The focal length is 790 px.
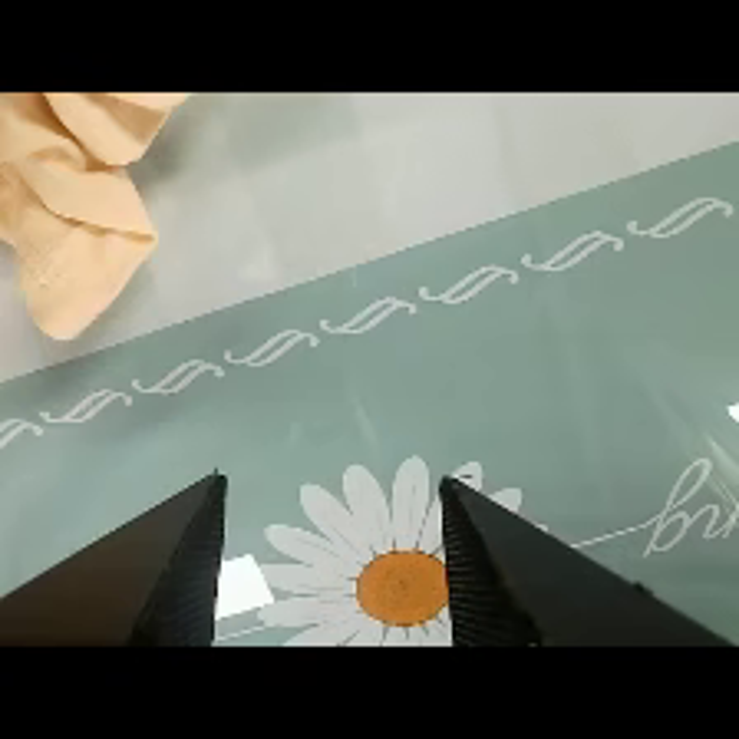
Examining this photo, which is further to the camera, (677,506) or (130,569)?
(677,506)

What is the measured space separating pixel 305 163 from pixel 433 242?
49 millimetres

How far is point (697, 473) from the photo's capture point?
296 millimetres

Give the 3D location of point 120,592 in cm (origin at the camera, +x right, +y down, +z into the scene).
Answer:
(-2.2, 2.1, 7.8)

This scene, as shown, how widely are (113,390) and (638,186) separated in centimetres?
18.9

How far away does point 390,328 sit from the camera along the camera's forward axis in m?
0.271

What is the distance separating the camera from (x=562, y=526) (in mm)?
305

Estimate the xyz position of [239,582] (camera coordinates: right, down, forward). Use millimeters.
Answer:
(-42, 80, 315)

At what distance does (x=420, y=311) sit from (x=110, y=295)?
10.4cm

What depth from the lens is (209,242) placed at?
0.849ft

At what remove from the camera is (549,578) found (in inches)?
3.26

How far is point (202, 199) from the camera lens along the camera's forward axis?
253 mm

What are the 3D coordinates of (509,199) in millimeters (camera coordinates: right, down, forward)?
(53, -58, 253)

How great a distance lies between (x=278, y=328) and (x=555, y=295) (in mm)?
94

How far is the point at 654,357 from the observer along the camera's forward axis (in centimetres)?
27.6

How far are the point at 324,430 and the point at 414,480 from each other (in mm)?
39

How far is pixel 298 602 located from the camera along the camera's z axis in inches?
12.55

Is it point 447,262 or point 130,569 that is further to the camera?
point 447,262

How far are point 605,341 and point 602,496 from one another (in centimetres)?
6.4

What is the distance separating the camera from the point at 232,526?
11.94 inches

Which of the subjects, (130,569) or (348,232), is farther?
(348,232)
